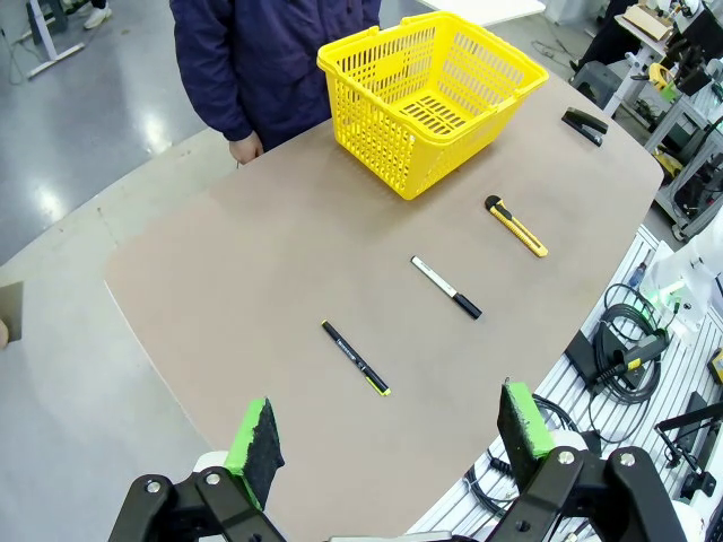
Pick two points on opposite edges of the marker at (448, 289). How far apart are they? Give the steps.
Actual size ≈ 13.8 cm
Endpoints: (413, 257), (479, 317)
Apparent size = √((479 - 413)² + (317 - 257)²) = 89 px
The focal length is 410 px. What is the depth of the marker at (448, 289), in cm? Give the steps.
Distance from the camera = focal length · actual size / apparent size = 410 · 13.8 / 89 = 63.6 cm
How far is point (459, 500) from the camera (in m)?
0.593
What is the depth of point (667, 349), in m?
0.781
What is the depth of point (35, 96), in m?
1.937
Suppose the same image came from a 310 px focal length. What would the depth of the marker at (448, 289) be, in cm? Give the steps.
Distance from the camera = focal length · actual size / apparent size = 310 · 13.8 / 89 = 48.1 cm
